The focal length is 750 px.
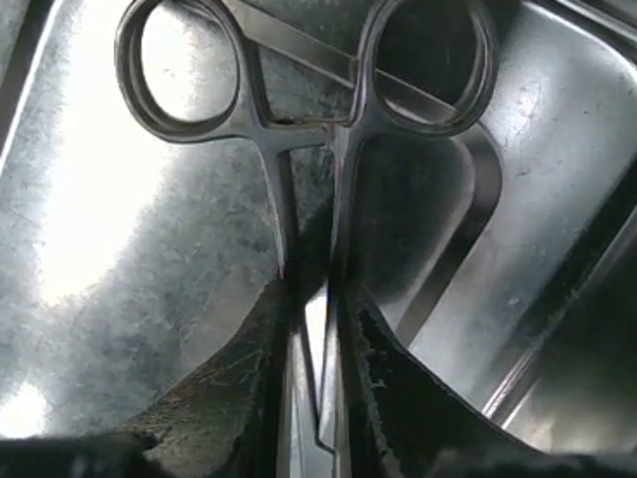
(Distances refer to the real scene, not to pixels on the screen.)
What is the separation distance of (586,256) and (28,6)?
126 millimetres

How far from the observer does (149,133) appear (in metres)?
0.155

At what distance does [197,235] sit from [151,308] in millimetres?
22

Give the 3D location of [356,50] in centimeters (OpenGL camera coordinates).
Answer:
(0.7, 3.6, -14.2)

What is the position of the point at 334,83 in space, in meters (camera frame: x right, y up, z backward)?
(0.003, 0.031, -0.146)

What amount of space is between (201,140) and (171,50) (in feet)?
0.061

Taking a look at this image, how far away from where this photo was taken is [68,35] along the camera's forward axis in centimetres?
14.8

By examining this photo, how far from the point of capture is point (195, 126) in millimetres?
152

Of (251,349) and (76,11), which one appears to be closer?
(251,349)

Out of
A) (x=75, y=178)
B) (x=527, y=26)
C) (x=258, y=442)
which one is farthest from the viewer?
(x=75, y=178)

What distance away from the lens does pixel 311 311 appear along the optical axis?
0.148m

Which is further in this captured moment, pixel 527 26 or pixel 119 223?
pixel 119 223

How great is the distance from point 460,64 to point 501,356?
0.067 m

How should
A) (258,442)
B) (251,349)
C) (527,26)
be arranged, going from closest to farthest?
(258,442) < (251,349) < (527,26)

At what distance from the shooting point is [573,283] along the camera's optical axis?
0.162m

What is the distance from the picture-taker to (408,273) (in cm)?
16.2

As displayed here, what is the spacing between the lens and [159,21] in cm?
14.5

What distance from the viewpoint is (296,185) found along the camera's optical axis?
0.154 metres

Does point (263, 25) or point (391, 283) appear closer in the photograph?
point (263, 25)

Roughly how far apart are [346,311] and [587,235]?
0.208ft

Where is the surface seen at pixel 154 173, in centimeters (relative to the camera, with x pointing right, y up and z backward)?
(-3.5, 1.4, -15.9)

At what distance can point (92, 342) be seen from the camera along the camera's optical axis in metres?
0.178
